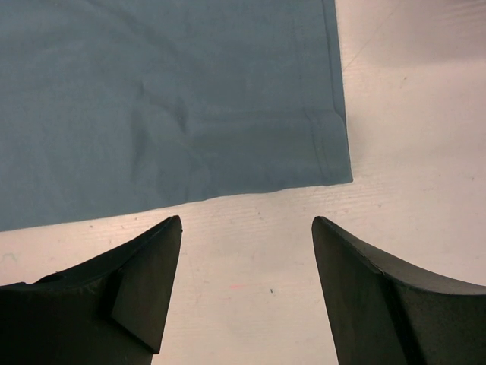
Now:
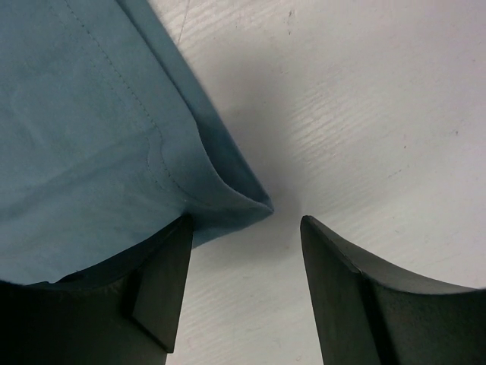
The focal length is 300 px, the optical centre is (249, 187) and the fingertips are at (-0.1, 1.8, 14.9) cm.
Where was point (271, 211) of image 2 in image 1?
[351, 180]
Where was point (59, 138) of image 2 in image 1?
[258, 92]
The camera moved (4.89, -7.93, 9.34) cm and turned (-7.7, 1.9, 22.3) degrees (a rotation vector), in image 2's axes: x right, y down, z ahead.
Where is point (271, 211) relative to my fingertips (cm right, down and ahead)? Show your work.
Match in image 1: (351, 180)
Lens distortion: small
Without the rotation = (351, 180) rotated by (7.7, -1.9, -22.3) degrees = (324, 104)
Shift in y = 104 - 211 = -107 px
Pixels from centre = 104 - 187 = -83 px
Depth = (focal length · move down - pixels from centre · move ahead) / shift = (300 · (-7.93) - (-83) · 9.34) / (-107) = (-2379 - (-775.22)) / (-107) = -1603.78 / (-107) = 15.0 cm
Right of the camera = (x - centre x) · depth / focal length = (271 - 249) · 15.0 / 300 = 1.1 cm
Down from the camera = (y - centre y) · depth / focal length = (211 - 187) · 15.0 / 300 = 1.2 cm
Offset = (right, down, depth) - fingertips = (1.1, 1.2, 15.0) - (-0.1, 1.8, 14.9) = (1.2, -0.6, 0.1) cm
Between the fingers? maybe
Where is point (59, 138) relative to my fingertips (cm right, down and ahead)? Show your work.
Match in image 1: (258, 92)
Lens distortion: small
Without the rotation = (258, 92) rotated by (7.7, -1.9, -22.3) degrees = (202, 52)
Shift in x = 202 - 59 = 143 px
Pixels from centre = 202 - 249 = -47 px
Depth = (focal length · move right - pixels from centre · move ahead) / shift = (300 · 4.89 - (-47) · 9.34) / 143 = (1467 - (-438.98)) / 143 = 1905.98 / 143 = 13.3 cm
Right of the camera = (x - centre x) · depth / focal length = (59 - 249) · 13.3 / 300 = -8.4 cm
Down from the camera = (y - centre y) · depth / focal length = (138 - 187) · 13.3 / 300 = -2.2 cm
Offset = (right, down, depth) - fingertips = (-8.4, -2.2, 13.3) - (-0.1, 1.8, 14.9) = (-8.3, -4.0, -1.6) cm
Between the fingers? no
